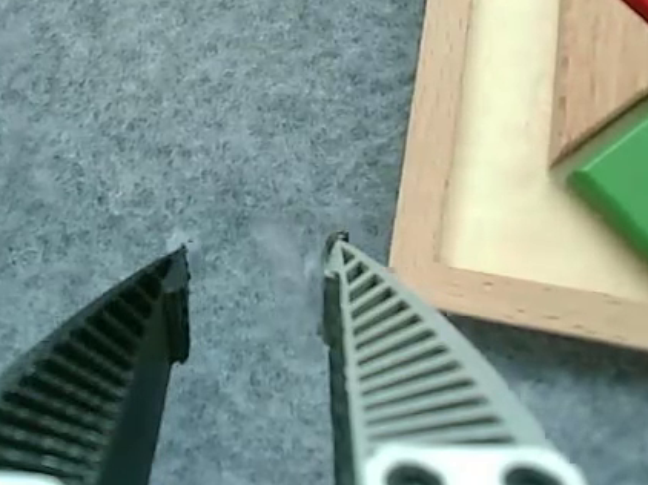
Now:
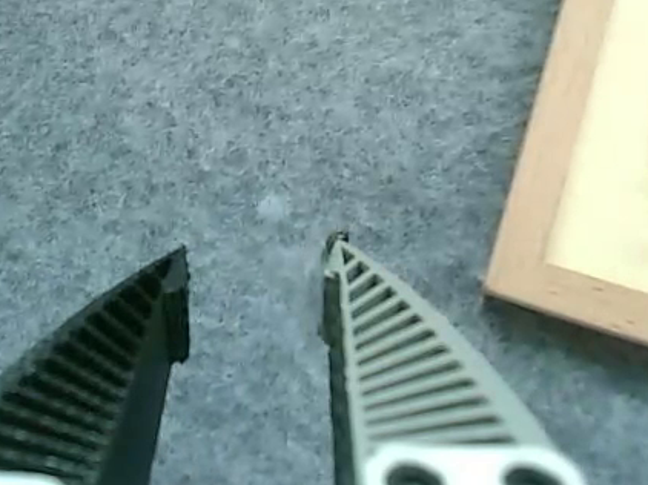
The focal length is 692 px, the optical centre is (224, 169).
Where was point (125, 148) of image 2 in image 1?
[38, 202]
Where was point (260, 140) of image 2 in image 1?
[165, 179]
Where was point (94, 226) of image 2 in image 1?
[15, 283]
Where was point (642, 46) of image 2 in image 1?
[504, 46]
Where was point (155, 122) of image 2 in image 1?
[64, 173]
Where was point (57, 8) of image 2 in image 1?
out of view
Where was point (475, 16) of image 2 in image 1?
[351, 35]
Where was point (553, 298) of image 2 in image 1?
[447, 297]
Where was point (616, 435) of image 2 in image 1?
hidden
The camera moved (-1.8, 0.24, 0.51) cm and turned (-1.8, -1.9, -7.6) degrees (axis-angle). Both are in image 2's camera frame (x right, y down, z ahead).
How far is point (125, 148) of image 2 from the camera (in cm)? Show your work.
In image 1: (38, 202)
Lens distortion: small
Without the rotation = (38, 202) rotated by (1.8, 1.9, 7.6) degrees = (61, 157)
Parallax in x = 61 - 125 = -64 px
Pixels from centre = 61 - 224 = -163 px
Depth = (focal length × move right - pixels from centre × move ahead) / parallax = (692 × (-1.8) - (-163) × 0.51) / (-64) = (-1245.6 - (-83.13)) / (-64) = -1162.47 / (-64) = 18.2 cm
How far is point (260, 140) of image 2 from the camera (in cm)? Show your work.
In image 1: (165, 179)
Lens distortion: small
Without the rotation = (165, 179) rotated by (1.8, 1.9, 7.6) degrees = (189, 151)
Parallax in x = 189 - 260 = -71 px
Pixels from centre = 189 - 224 = -35 px
Depth = (focal length × move right - pixels from centre × move ahead) / parallax = (692 × (-1.8) - (-35) × 0.51) / (-71) = (-1245.6 - (-17.85)) / (-71) = -1227.75 / (-71) = 17.3 cm
